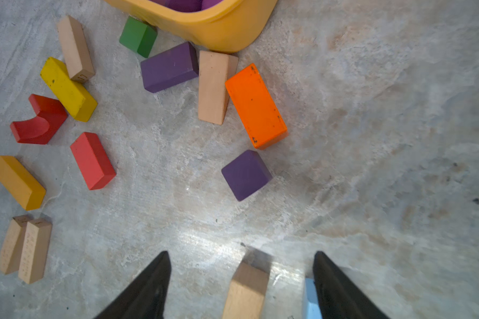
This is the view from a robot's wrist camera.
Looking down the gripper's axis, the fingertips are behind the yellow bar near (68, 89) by 175 mm.
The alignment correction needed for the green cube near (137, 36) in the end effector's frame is 120 mm left and 111 mm up.
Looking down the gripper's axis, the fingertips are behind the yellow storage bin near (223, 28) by 103 mm.
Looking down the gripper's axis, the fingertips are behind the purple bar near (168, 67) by 137 mm.
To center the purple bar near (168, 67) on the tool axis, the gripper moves 79 mm left and 83 mm up.
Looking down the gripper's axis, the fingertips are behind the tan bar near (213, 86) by 121 mm.
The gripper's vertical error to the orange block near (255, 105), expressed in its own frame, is 57 mm up.
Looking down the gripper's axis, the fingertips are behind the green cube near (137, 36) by 169 mm.
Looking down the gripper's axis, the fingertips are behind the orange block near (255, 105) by 87 mm.
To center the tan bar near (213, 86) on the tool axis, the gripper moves 33 mm left and 68 mm up.
